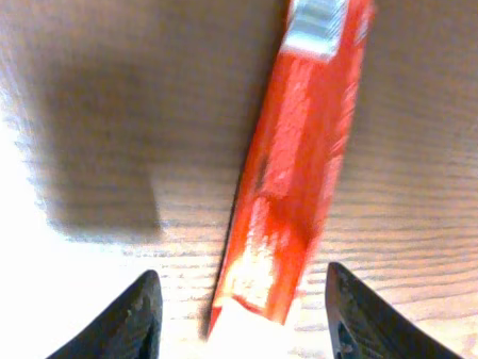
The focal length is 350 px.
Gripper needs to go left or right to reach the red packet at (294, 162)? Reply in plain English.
Pretty sure it's right.

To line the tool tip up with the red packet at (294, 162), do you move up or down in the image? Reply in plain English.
Looks like up.

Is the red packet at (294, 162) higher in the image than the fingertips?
Yes.

